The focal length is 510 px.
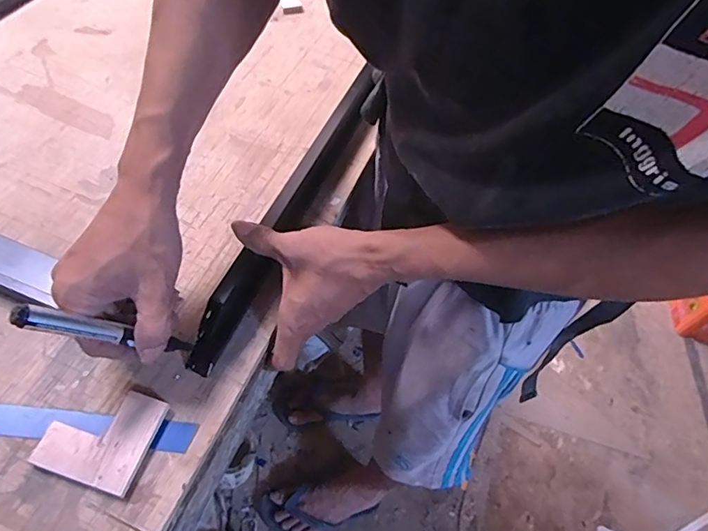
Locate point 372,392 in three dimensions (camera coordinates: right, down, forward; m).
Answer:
(0.041, 0.288, 1.142)

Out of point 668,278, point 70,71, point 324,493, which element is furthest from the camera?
point 324,493

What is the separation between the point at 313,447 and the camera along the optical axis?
3.983 ft

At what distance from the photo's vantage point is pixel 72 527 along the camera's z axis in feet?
1.085

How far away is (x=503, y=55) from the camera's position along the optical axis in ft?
0.878

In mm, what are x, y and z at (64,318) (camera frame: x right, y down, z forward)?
(-190, 35, 322)

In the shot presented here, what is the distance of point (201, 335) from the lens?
0.410m

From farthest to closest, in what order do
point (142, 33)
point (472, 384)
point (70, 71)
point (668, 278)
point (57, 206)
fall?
point (142, 33), point (70, 71), point (472, 384), point (57, 206), point (668, 278)

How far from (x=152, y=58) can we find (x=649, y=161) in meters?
0.314

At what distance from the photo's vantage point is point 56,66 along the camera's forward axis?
60.0cm

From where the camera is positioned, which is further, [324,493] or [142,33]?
[324,493]

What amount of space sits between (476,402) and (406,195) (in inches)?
10.38

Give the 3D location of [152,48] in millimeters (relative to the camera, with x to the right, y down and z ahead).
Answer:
(-143, -153, 358)

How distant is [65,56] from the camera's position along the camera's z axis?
61.5 centimetres

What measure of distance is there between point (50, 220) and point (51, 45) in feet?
0.938

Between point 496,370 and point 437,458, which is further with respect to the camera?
point 437,458

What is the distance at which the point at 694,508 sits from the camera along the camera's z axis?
1.250 metres

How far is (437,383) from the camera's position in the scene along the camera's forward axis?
0.578m

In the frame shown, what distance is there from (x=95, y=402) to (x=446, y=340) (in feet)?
1.116

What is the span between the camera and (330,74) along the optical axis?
0.684 meters

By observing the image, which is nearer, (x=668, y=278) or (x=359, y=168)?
(x=668, y=278)

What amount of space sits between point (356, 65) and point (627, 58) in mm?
536

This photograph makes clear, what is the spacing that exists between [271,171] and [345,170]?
0.274ft
